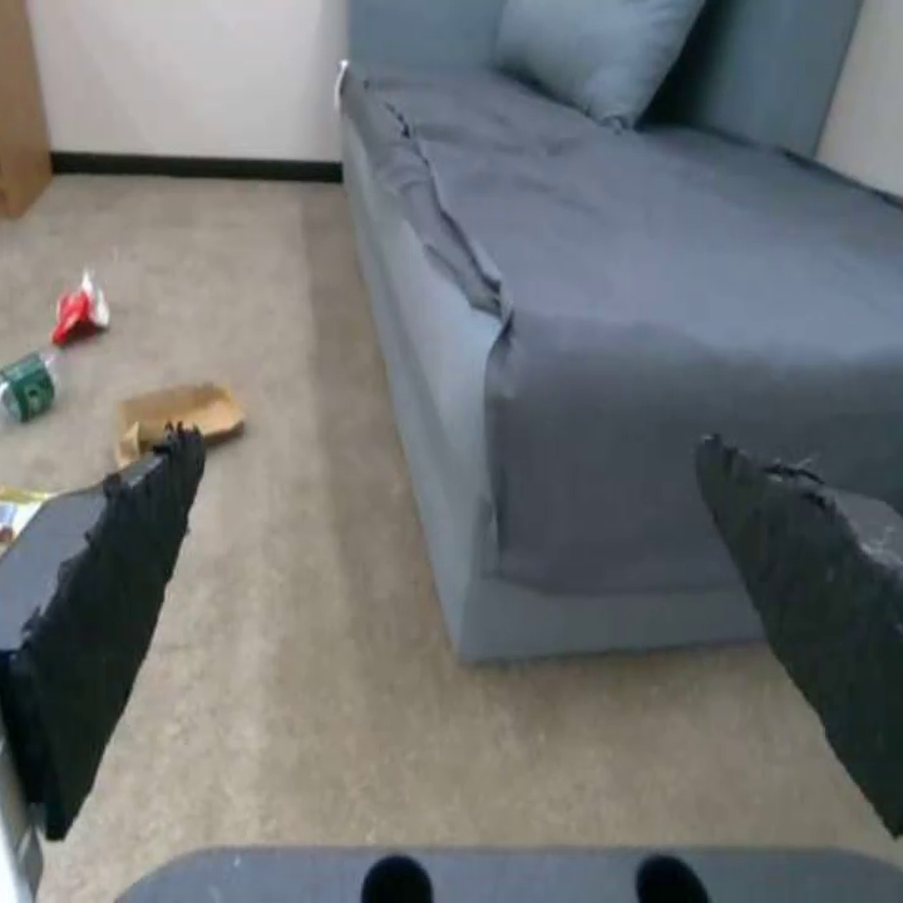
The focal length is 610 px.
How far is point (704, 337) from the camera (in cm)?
50.8
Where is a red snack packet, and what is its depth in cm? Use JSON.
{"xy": [84, 315], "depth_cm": 106.6}
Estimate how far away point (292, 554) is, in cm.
76.6
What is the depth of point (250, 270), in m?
1.375
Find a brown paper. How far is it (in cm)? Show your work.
Location: (205, 405)
Edge pixels: (118, 434), (236, 404)
Size in pixels = √((236 - 118)² + (434 - 404)²) = 122 px
Actual size ≈ 16.8 cm
Depth = focal length · actual size / size in pixels = 610 · 16.8 / 122 = 84.0 cm
